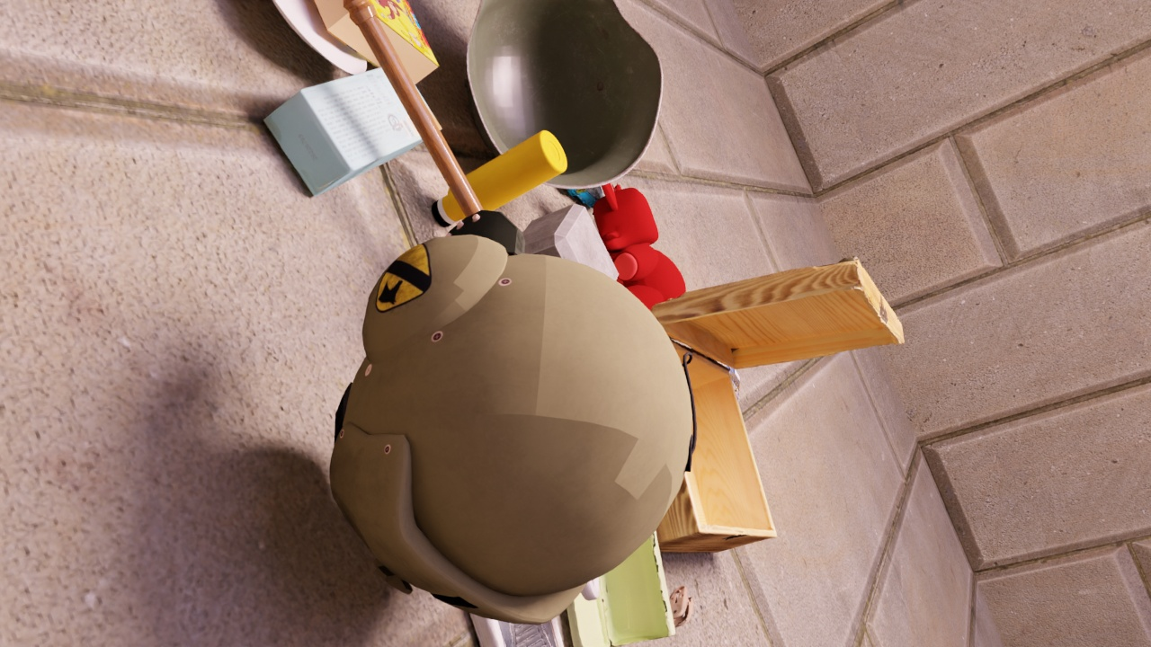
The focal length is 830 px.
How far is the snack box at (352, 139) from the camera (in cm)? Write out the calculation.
Endpoints: (283, 154), (398, 96)
Actual span ≈ 11.5 cm
Span in the image = √((398 - 283)² + (154 - 96)²) = 129 px
Depth = focal length × actual span / span in the image = 830 × 11.5 / 129 = 74.0 cm
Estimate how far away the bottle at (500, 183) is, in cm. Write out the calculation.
Endpoints: (434, 218), (562, 147)
Actual span ≈ 14.3 cm
Span in the image = √((562 - 434)² + (218 - 147)²) = 146 px
Depth = focal length × actual span / span in the image = 830 × 14.3 / 146 = 81.3 cm
